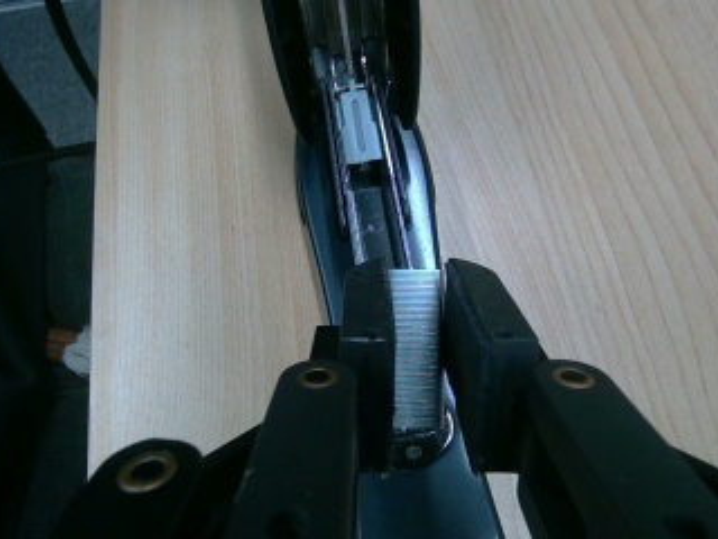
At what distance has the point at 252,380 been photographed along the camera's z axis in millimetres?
179

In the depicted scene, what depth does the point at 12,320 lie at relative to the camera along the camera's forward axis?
9.63 inches

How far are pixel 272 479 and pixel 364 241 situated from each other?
0.11m

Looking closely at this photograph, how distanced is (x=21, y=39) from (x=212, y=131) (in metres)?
1.25

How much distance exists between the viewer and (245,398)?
6.94 inches

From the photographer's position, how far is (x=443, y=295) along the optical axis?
0.352 feet

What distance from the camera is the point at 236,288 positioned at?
0.629 feet

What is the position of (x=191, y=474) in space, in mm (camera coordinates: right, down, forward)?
(-19, 24, 57)

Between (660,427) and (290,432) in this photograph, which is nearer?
(290,432)

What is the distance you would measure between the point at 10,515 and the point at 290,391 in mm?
222

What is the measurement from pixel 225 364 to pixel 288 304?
32mm

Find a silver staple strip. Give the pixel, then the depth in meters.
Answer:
(418, 331), 0.104 meters

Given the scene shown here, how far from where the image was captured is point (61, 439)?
0.771ft

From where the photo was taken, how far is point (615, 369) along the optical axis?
0.558 ft

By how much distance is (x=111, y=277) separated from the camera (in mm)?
197

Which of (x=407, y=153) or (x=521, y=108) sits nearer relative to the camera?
(x=407, y=153)

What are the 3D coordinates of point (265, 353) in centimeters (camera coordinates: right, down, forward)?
(-3.4, 3.1, 18.2)

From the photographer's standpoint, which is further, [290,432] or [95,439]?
[95,439]
